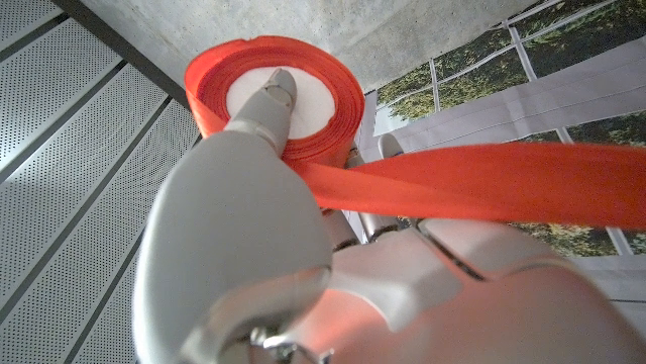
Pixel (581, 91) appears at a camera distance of 0.445 m.
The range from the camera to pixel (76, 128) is 0.835 m.
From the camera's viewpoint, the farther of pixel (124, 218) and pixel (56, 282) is pixel (124, 218).
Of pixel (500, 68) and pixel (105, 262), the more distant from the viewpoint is pixel (105, 262).
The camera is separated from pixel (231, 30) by 0.885 m.
